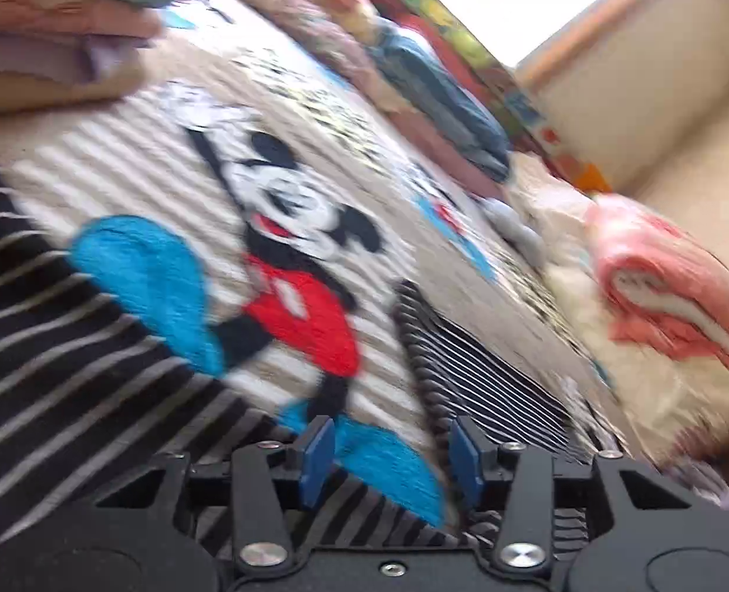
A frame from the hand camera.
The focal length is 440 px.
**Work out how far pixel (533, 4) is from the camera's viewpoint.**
Pixel (533, 4) sits about 143.2 centimeters away.

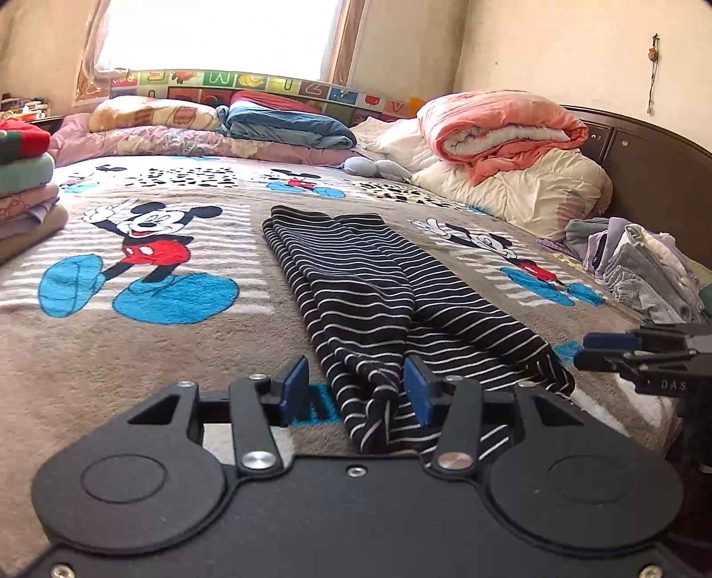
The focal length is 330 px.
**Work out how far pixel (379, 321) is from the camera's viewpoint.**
Pixel (379, 321) sits about 24.3 centimeters away.

